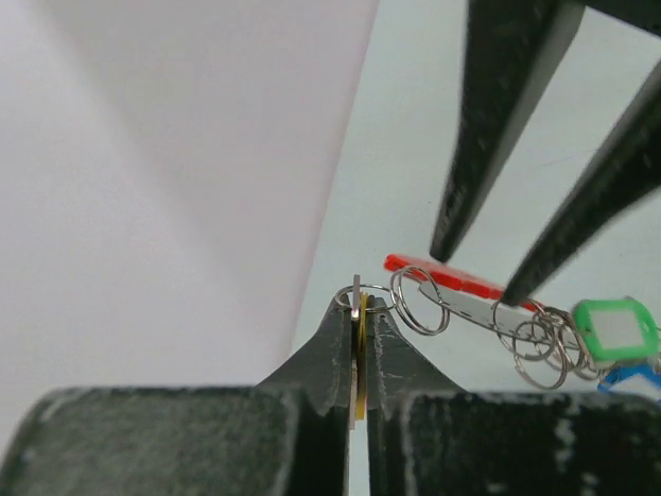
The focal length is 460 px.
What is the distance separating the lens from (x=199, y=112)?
0.628 m

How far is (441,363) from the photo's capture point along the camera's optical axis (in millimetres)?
457

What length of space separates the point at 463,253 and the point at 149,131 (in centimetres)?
41.9

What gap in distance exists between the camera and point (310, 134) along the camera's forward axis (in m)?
0.716

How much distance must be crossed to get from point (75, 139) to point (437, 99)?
0.438 metres

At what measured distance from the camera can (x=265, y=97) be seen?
675 mm

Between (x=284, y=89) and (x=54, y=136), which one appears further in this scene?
(x=284, y=89)

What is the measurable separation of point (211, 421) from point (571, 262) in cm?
39.5

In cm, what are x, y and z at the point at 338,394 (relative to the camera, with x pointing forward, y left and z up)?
(7.4, -0.2, -2.4)

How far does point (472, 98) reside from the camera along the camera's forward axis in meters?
0.092

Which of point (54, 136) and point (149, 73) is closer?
point (54, 136)

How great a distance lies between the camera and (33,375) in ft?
1.793

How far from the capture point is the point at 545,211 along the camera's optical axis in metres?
0.401

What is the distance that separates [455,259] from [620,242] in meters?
0.168

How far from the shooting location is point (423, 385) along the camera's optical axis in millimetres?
78

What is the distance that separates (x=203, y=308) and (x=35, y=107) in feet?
1.004

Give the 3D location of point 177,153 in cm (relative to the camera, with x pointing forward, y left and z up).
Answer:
(61.7, 19.9, 12.4)

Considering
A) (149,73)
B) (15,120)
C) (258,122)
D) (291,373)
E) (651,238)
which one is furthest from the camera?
(258,122)

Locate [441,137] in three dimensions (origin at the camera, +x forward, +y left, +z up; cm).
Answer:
(54.6, -13.6, 13.4)

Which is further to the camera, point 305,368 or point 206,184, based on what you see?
point 206,184

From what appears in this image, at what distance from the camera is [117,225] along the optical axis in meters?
0.584

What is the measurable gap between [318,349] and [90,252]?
1.813 feet

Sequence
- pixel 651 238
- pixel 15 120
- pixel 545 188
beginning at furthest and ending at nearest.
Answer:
pixel 15 120 > pixel 545 188 > pixel 651 238
